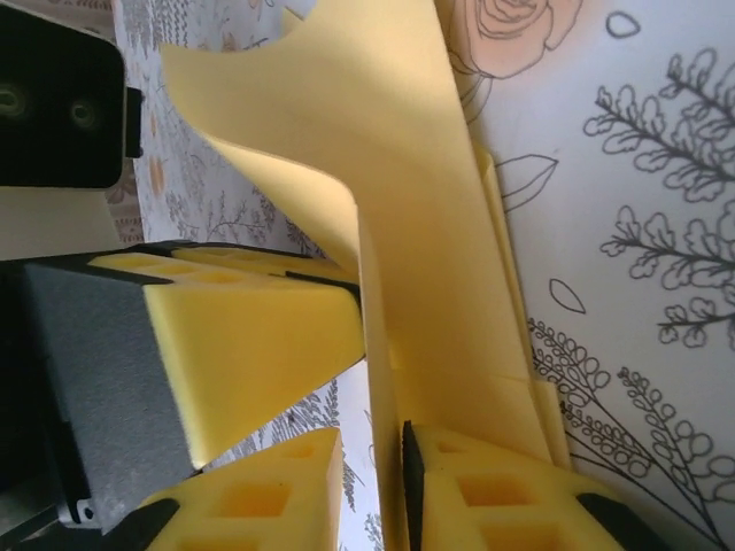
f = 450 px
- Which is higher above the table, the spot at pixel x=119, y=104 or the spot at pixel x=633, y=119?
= spot at pixel x=119, y=104
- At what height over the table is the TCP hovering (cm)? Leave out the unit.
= 1.6
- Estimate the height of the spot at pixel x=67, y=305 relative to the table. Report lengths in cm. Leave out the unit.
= 6.6
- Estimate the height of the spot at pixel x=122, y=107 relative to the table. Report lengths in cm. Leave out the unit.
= 4.5
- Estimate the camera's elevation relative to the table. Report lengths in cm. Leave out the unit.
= 6.0
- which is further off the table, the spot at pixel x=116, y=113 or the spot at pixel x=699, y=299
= spot at pixel x=116, y=113
